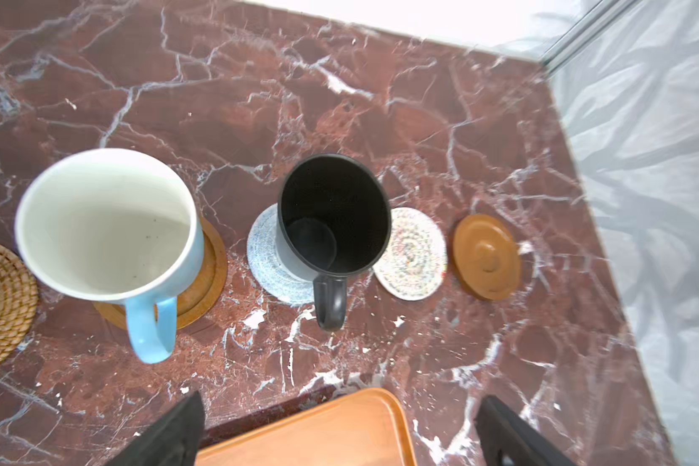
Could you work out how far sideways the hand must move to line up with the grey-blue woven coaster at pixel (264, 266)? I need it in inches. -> left: 2.8 inches
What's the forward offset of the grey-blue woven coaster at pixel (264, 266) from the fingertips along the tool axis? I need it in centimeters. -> around 18.7 centimeters
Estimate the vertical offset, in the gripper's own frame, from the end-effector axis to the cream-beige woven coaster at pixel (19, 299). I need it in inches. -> down: 1.6 inches
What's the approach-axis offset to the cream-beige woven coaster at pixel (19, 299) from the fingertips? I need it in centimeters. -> around 12.3 centimeters
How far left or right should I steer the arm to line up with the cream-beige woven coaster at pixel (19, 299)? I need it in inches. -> left: 9.7 inches
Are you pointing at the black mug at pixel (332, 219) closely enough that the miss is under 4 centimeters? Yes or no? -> yes
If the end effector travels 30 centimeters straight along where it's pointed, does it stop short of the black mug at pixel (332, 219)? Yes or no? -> no
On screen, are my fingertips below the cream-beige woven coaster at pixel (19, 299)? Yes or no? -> yes
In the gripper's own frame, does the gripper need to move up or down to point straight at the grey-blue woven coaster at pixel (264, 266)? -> down
